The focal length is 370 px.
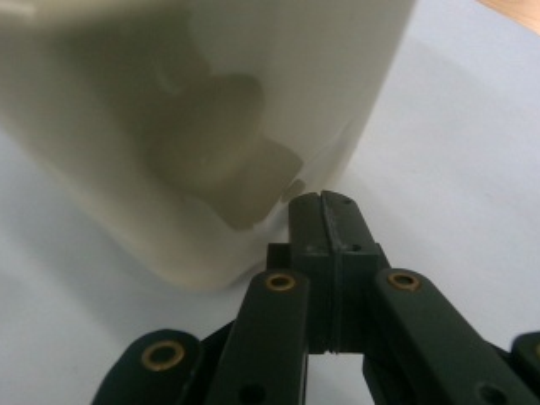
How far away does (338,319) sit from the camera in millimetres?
76

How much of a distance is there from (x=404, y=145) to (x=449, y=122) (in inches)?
1.02

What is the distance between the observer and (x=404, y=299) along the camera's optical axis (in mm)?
64

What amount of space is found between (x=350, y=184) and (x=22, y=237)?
117 mm

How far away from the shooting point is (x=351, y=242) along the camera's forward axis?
3.18 inches

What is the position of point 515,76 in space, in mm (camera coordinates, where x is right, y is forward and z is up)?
(117, 168, 60)

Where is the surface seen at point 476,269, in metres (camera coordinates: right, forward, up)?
(0.075, 0.129, -0.024)

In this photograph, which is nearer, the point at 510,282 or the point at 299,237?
the point at 299,237

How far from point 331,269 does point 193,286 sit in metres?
0.05

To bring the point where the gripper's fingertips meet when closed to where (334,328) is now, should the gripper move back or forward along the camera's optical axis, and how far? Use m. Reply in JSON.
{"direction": "back", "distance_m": 0.035}

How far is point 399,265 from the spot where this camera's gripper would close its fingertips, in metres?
0.04

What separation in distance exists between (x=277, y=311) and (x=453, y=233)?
9.9 centimetres

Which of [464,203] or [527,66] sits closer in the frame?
[464,203]

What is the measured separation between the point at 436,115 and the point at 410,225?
55 millimetres

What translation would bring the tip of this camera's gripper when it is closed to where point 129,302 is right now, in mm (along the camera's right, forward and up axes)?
(-59, 9, -26)

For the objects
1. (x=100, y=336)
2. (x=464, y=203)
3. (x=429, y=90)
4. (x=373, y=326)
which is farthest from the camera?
(x=429, y=90)

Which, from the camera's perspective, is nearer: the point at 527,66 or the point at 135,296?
the point at 135,296

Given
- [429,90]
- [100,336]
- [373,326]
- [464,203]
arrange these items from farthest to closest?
[429,90], [464,203], [100,336], [373,326]

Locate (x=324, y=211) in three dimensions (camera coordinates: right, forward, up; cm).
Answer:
(1.5, 9.7, -0.2)

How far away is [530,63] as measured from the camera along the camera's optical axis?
172 millimetres

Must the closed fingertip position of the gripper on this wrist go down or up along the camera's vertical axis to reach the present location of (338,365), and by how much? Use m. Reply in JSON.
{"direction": "down", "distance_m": 0.045}

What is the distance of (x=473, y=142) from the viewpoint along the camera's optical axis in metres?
0.15

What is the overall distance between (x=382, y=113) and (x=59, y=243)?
0.13 m

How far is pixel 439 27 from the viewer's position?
18.0 centimetres

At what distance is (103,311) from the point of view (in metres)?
0.12

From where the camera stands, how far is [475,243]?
13.3 cm

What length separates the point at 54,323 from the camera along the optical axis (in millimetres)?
118
